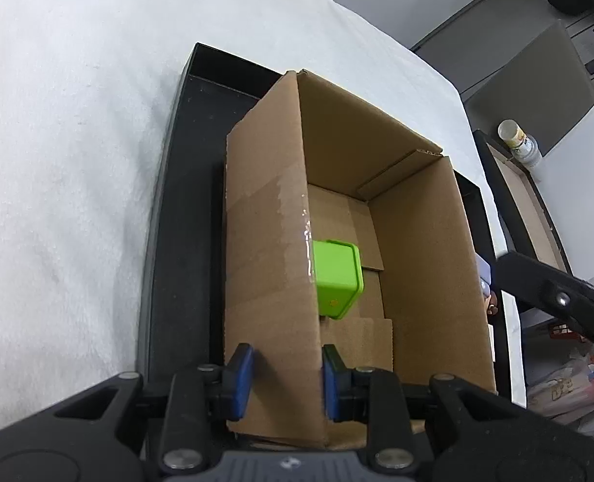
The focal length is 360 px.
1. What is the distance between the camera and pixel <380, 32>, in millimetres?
I'd say 600 millimetres.
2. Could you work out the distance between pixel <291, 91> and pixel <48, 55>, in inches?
Estimated: 8.5 inches.
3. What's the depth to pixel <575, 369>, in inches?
Looks like 25.2 inches.
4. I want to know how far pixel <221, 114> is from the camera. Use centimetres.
Looks like 29.0 centimetres.
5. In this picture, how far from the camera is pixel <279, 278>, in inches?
6.0 inches or so.
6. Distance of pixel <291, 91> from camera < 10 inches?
Yep
